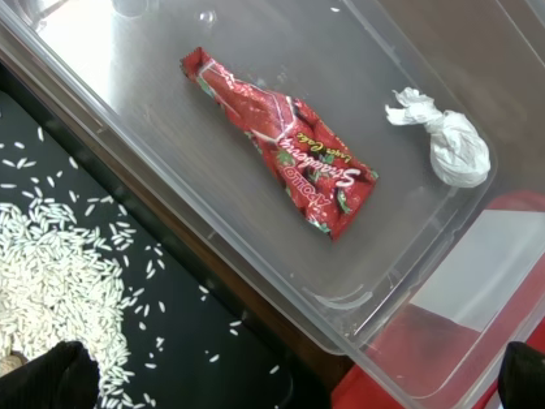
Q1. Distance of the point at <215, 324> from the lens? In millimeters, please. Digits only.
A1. 249

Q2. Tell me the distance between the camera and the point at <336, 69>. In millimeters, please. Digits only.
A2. 277

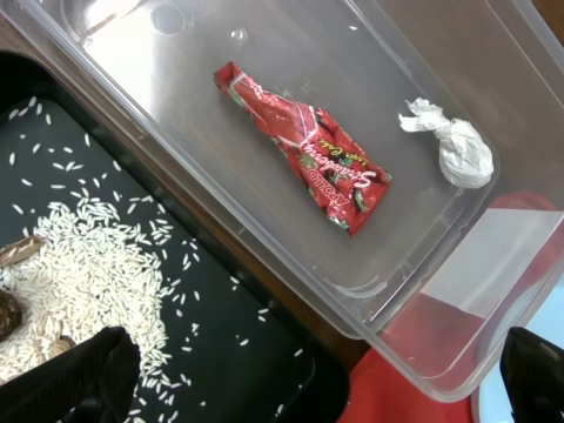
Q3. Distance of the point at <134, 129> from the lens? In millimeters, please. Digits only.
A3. 241

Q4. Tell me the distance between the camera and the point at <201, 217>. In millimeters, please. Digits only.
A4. 247

